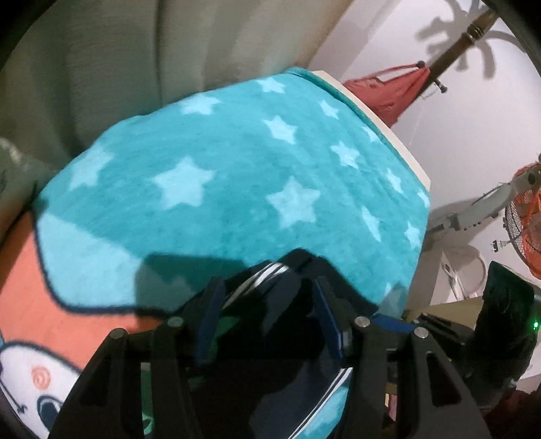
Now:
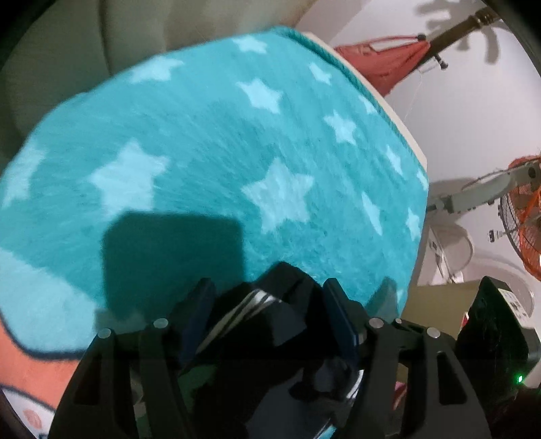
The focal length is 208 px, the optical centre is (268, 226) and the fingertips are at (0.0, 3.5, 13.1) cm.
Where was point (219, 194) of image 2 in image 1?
[249, 198]
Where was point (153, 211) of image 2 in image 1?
[201, 206]
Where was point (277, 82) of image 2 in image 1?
[293, 118]
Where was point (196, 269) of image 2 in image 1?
[231, 248]
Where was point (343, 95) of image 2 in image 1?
[349, 127]
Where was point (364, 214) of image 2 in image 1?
[362, 222]
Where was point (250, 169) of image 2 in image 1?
[272, 183]
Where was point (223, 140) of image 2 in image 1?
[252, 162]
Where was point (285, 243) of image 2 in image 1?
[297, 237]
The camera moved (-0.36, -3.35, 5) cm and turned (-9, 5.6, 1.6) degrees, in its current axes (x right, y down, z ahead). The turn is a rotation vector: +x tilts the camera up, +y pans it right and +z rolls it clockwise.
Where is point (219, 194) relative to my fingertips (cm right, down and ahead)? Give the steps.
Same point in image 1: (249, 198)
Lens distortion: small
Corrected for the turn = (249, 198) rotated by (9, -5.6, -1.6) degrees = (226, 164)
Shift in y = 164 - 194 = -30 px
Pixels from centre = 164 - 226 = -62 px
Depth = (focal length * move down - pixels from centre * move ahead) / shift = (208 * (-3.35) - (-62) * 5) / (-30) = (-696.8 - (-310)) / (-30) = -386.8 / (-30) = 12.9 cm
Right of the camera ~ -3.2 cm
Down from the camera ~ -2.0 cm
From the fingertips = (right, down, depth) - fingertips = (-3.2, -2.0, 12.9) - (0.0, 3.5, 13.1) = (-3.2, -5.5, -0.2) cm
Between the fingers? no
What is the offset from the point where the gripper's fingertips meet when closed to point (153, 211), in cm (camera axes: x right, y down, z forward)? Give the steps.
Same point in image 1: (201, 206)
Lens distortion: significant, but it mostly cancels in the depth
Corrected for the turn = (201, 206) rotated by (9, -5.6, -1.6) degrees = (174, 173)
Shift in y = 173 - 211 = -38 px
Pixels from centre = 173 - 226 = -53 px
Depth = (focal length * move down - pixels from centre * move ahead) / shift = (208 * (-3.35) - (-53) * 5) / (-38) = (-696.8 - (-265)) / (-38) = -431.8 / (-38) = 11.4 cm
Right of the camera ~ -7.1 cm
Down from the camera ~ -0.9 cm
From the fingertips = (right, down, depth) - fingertips = (-7.1, -0.9, 11.4) - (0.0, 3.5, 13.1) = (-7.1, -4.4, -1.7) cm
Between the fingers? no
